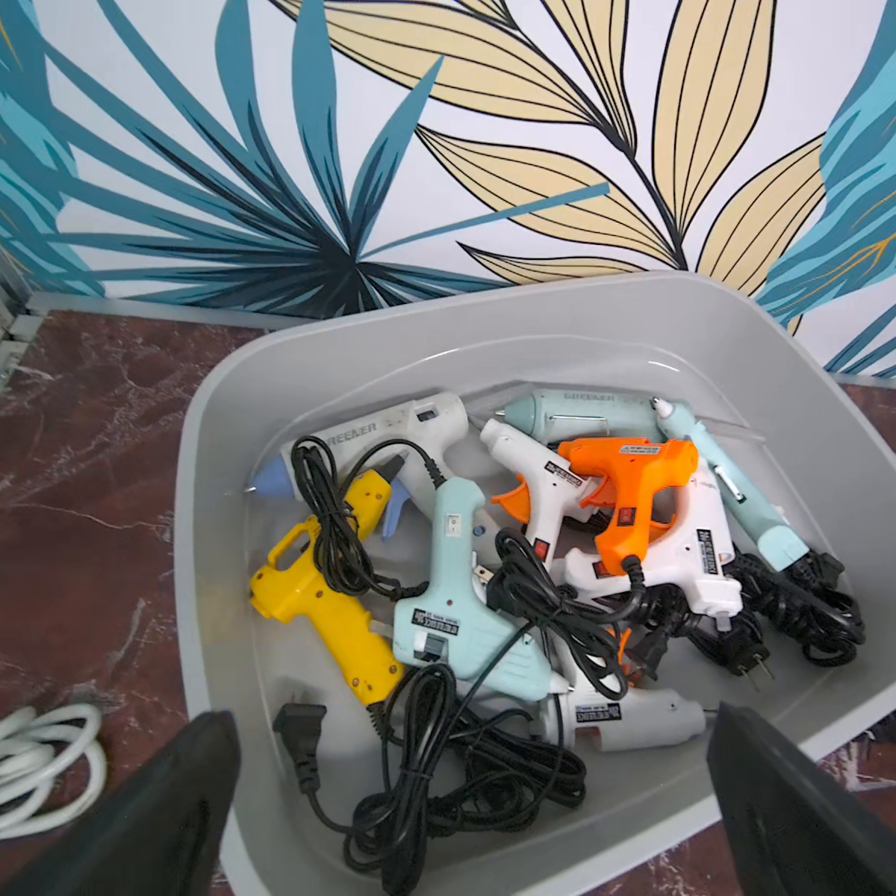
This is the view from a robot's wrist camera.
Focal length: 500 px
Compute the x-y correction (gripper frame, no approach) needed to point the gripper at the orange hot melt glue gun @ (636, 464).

right: 11.2 centimetres / down: 7.8 centimetres

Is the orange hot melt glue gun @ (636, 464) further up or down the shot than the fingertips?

up

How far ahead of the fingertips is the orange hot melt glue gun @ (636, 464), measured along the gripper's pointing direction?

around 23.9 centimetres

